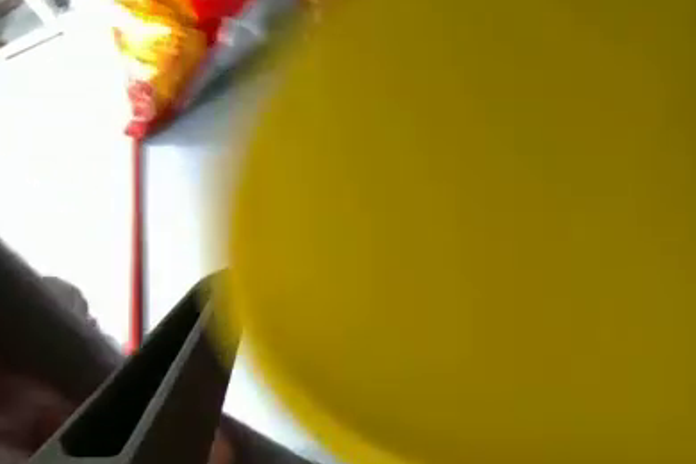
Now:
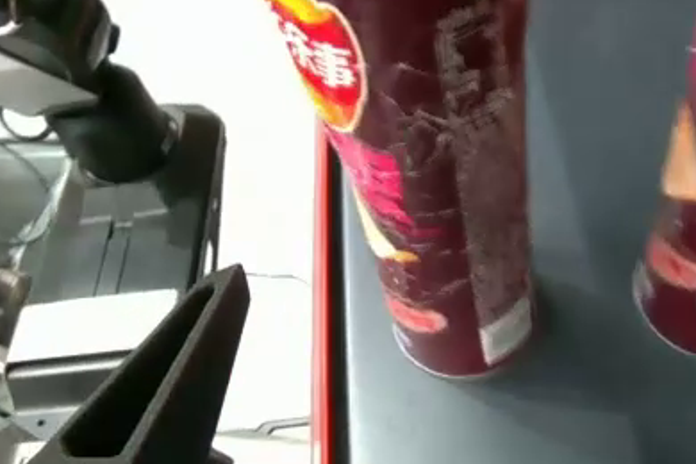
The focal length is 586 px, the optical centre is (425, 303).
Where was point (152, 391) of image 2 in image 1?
on the gripper
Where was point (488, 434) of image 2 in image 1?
out of view
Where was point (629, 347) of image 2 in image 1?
out of view
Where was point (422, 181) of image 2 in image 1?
out of view
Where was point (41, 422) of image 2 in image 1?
out of view
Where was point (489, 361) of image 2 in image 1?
out of view
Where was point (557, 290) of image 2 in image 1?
out of view
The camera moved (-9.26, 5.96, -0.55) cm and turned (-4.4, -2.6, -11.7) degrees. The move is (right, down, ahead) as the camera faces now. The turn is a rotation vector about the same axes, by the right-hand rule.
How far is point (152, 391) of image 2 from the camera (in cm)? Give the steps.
Match in image 1: it moves with the camera, so can't triangulate
Depth by eye ≈ 9.5 cm
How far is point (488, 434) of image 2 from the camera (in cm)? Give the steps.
Match in image 1: out of view, so can't triangulate
Depth by eye ≈ 25.1 cm
